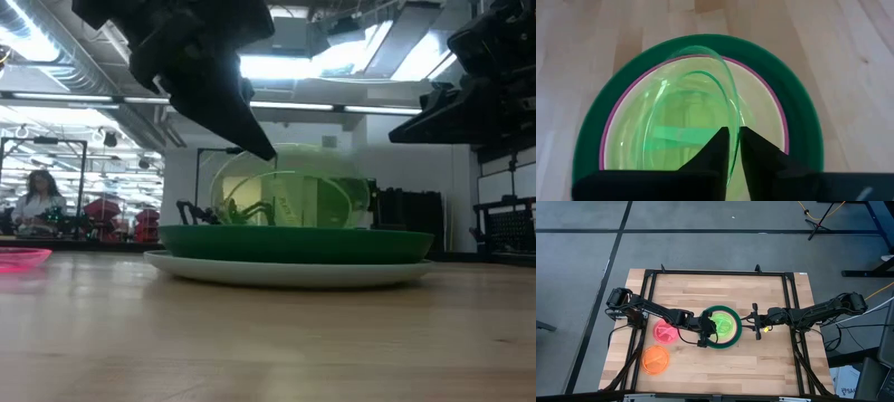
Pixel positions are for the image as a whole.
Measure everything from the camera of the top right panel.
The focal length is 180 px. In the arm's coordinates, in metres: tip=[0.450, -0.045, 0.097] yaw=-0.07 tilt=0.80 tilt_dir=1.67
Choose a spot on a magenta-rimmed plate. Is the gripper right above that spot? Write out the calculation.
Magenta-rimmed plate: pixel (605, 148)
Spot straight below the gripper: (741, 157)
Offset right in the image ≈ -0.140 m
Offset up in the image ≈ 0.007 m
Image right, in the arm's axes = (cos(yaw), sin(yaw)) = (cos(-0.07), sin(-0.07)) = (0.998, -0.070)
Image up, in the arm's axes = (-sin(yaw), cos(yaw)) = (0.070, 0.998)
Move = offset right * image right + offset up * image up = -0.140 * (0.998, -0.070) + 0.007 * (0.070, 0.998) = (-0.139, 0.017) m
Target = tip + move = (0.450, -0.045) + (-0.139, 0.017) = (0.311, -0.028) m
Distance to move = sqrt((-0.139)^2 + 0.017^2) = 0.140 m
Lined up (within 0.02 m)? 0.140 >= 0.02, so no
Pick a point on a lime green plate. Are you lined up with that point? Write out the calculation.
Lime green plate: pixel (670, 139)
Spot straight below the gripper: (741, 157)
Offset right in the image ≈ -0.073 m
Offset up in the image ≈ 0.018 m
Image right, in the arm's axes = (cos(yaw), sin(yaw)) = (cos(-0.07), sin(-0.07)) = (0.998, -0.070)
Image up, in the arm's axes = (-sin(yaw), cos(yaw)) = (0.070, 0.998)
Move = offset right * image right + offset up * image up = -0.073 * (0.998, -0.070) + 0.018 * (0.070, 0.998) = (-0.072, 0.023) m
Target = tip + move = (0.450, -0.045) + (-0.072, 0.023) = (0.378, -0.022) m
Distance to move = sqrt((-0.072)^2 + 0.023^2) = 0.076 m
Lined up (within 0.02 m)? 0.076 >= 0.02, so no
